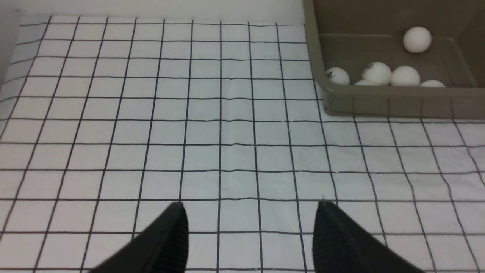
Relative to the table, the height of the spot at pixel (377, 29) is 0.9 inches.
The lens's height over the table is 15.6 inches.
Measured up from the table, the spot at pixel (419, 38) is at 1.7 inches.
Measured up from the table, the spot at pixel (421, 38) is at 1.7 inches.
